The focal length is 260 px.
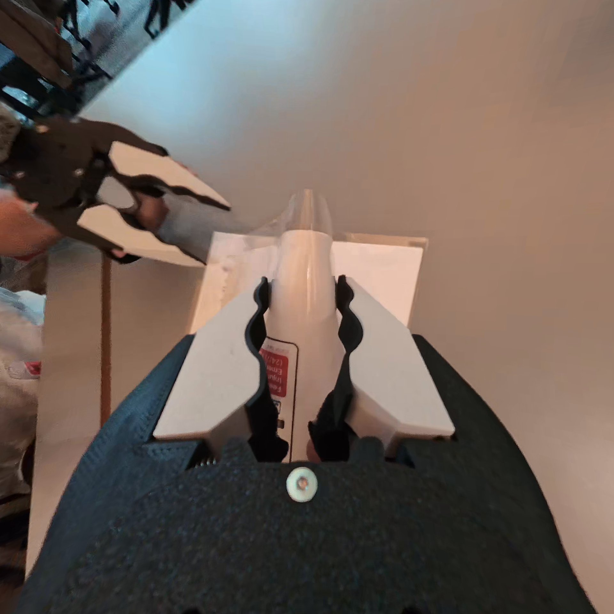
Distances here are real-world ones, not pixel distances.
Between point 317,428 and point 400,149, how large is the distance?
0.744ft

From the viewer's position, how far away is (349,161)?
238mm

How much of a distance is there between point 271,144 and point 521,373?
11.89 inches

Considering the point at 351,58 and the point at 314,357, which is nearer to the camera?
the point at 314,357

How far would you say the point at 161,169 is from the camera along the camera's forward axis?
0.217 meters

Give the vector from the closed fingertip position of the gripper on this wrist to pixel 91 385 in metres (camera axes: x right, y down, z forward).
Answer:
(-0.289, 0.121, 0.194)

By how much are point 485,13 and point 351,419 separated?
1.065ft

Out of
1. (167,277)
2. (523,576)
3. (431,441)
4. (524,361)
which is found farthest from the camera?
(167,277)

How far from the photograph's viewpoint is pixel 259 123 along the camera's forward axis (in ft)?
0.956

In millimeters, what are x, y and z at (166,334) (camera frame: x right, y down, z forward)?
(-165, 33, 302)

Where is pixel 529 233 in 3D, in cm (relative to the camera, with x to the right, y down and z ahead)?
(15.0, -4.9, 17.4)

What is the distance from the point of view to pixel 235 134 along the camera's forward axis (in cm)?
30.5

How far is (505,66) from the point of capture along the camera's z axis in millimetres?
195

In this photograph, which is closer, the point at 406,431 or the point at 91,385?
the point at 406,431

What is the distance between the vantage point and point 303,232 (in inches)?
5.35

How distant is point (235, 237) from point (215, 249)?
0.096 ft

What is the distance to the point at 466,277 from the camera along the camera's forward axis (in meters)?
0.185

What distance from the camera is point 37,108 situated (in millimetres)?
2445

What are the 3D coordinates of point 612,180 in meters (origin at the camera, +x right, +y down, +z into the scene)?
(0.190, -0.078, 0.160)

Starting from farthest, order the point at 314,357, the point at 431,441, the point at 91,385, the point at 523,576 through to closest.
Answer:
the point at 91,385, the point at 314,357, the point at 431,441, the point at 523,576

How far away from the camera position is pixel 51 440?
1.193 feet

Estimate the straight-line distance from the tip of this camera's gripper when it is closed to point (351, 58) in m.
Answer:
0.254

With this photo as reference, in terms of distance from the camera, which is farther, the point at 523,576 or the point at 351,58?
the point at 351,58

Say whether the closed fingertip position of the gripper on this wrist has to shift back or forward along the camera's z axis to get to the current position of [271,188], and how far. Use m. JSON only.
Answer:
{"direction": "forward", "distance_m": 0.119}

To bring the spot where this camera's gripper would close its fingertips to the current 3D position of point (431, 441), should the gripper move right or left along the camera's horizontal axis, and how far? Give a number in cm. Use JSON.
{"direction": "right", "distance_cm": 3.0}

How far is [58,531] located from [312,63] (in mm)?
378

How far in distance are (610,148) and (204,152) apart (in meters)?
0.370
